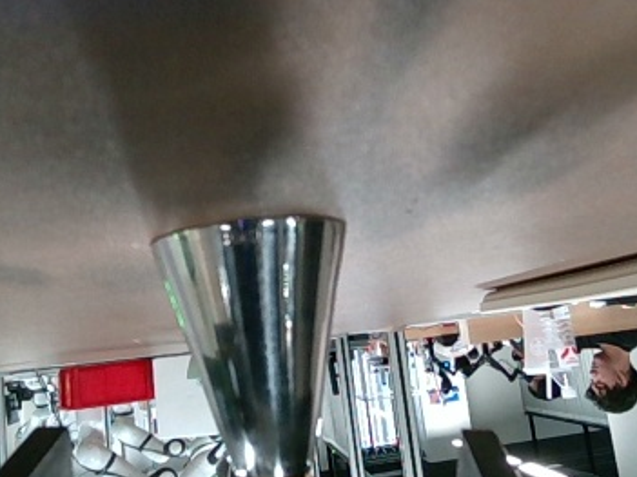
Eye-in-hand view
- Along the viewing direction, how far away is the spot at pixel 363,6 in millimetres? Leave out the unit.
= 53
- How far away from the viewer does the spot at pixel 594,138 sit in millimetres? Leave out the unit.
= 101
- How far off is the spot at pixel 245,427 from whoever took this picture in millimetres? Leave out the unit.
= 136
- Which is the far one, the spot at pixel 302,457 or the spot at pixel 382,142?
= spot at pixel 302,457
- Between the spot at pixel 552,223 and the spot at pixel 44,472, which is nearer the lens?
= spot at pixel 44,472
